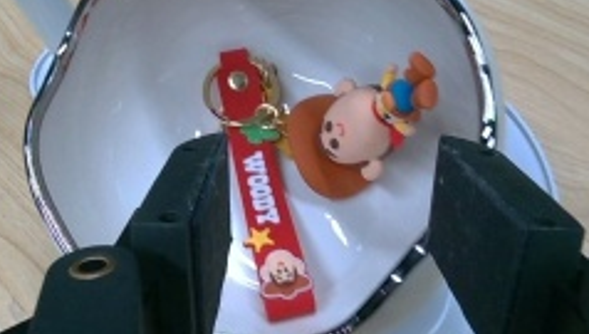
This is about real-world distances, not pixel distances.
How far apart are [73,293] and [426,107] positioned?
11.4 centimetres

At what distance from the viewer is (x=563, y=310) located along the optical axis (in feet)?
0.240

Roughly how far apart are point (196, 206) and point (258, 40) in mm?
142

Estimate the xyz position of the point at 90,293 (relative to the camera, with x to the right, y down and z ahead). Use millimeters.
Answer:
(-24, 15, 64)

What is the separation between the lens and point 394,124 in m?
0.166

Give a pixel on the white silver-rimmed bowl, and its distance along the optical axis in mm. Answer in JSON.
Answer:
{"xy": [137, 50], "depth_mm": 190}

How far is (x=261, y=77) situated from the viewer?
0.213 m

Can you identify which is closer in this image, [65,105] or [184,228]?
[184,228]

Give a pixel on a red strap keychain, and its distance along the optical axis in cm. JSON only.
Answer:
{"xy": [261, 189], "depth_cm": 20.3}

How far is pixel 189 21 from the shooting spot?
0.198m

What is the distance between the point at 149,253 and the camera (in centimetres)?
7.5

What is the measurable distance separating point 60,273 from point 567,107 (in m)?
0.231

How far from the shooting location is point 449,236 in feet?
0.311

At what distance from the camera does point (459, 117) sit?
14.3cm

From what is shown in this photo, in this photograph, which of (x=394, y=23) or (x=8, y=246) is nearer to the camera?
(x=394, y=23)

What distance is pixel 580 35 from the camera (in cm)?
25.6

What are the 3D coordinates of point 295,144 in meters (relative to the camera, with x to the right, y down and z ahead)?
(0.000, -0.008, 0.203)

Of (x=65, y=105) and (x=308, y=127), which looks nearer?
(x=65, y=105)

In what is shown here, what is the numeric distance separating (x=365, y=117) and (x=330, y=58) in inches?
1.52
